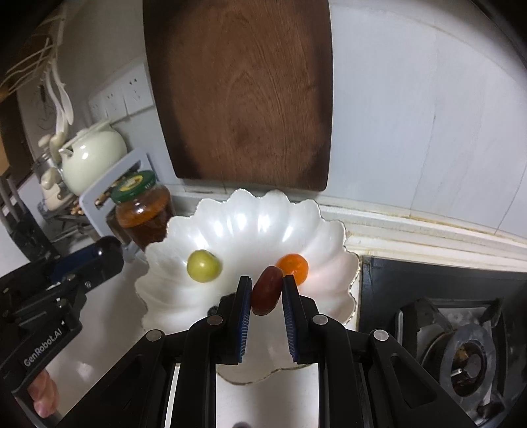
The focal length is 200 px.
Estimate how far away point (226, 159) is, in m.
0.29
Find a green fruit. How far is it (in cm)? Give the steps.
Location: (204, 266)
Edge pixels: (194, 280), (212, 253)
Size in the image = sqrt((212 - 194)^2 + (280 - 253)^2) = 32 px
Actual size: about 4.3 cm
Distance = focal length * actual size / size in the image = 200 * 4.3 / 32 = 26.9 cm
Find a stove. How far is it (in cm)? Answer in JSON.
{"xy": [421, 311], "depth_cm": 16.4}
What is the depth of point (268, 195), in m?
0.33
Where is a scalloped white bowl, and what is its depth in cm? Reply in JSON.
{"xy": [247, 230], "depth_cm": 33.7}
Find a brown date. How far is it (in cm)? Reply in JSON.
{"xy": [266, 290], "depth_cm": 11.3}
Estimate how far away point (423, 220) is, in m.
0.28
